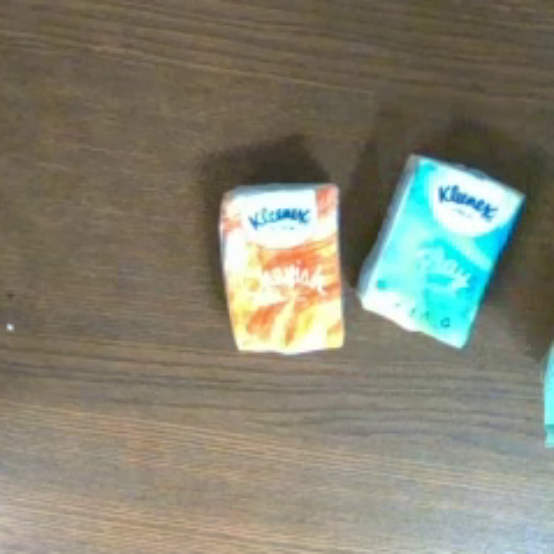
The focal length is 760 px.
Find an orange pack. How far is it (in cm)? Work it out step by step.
Pixel: (279, 219)
Endpoints: (277, 187), (285, 354)
Span in the image = √((285 - 277)² + (354 - 187)²) = 167 px
Physical span ≈ 7.8 cm
Depth = focal length · physical span / span in the image = 760 · 7.8 / 167 = 35.5 cm
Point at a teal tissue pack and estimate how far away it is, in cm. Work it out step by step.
Pixel: (453, 212)
Endpoints: (407, 327), (469, 169)
Span in the image = √((469 - 407)² + (327 - 169)²) = 170 px
Physical span ≈ 7.7 cm
Depth = focal length · physical span / span in the image = 760 · 7.7 / 170 = 34.4 cm
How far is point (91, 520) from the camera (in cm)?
38.4
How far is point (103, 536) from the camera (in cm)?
38.4
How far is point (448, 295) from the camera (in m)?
0.341
